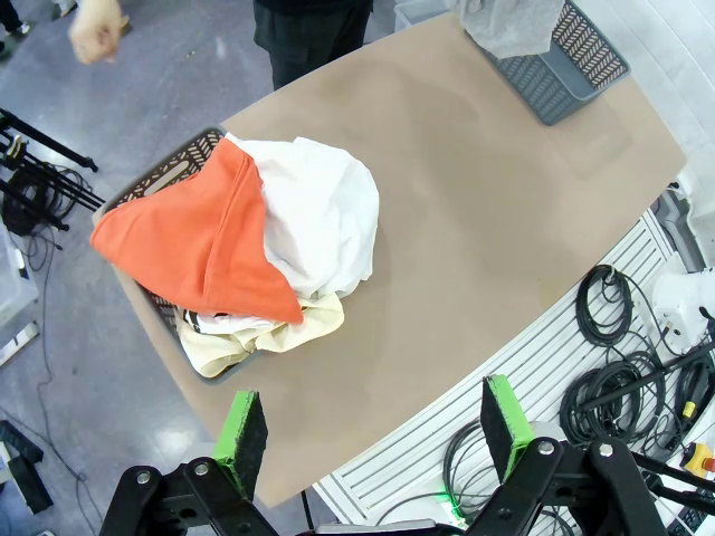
> Is distance camera to the pale yellow garment at <275, 336> smaller than 100 centimetres?
yes
> Quick one: depth of the spot at <103, 130>?
154.6 centimetres.
> Can you see whether the spot at <317, 421> or the spot at <517, 376> is farther from the camera?
I think the spot at <517, 376>.
> How far off is the spot at <688, 226> from whoever took this picture?
Estimated at 91.6 centimetres.
